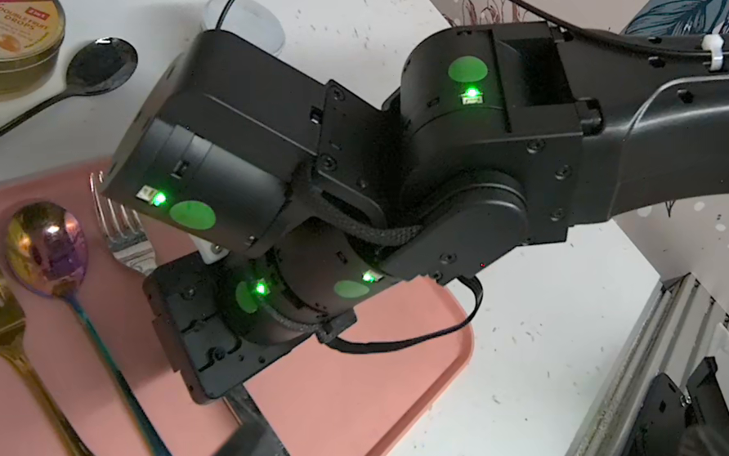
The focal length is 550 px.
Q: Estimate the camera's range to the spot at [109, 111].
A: 46.7 centimeters
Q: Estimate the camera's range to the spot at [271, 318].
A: 27.3 centimeters
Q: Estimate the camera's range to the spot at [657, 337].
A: 62.3 centimeters
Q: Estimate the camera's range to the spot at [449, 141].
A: 18.0 centimeters
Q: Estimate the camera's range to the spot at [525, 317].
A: 54.7 centimeters
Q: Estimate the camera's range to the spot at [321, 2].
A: 66.9 centimeters
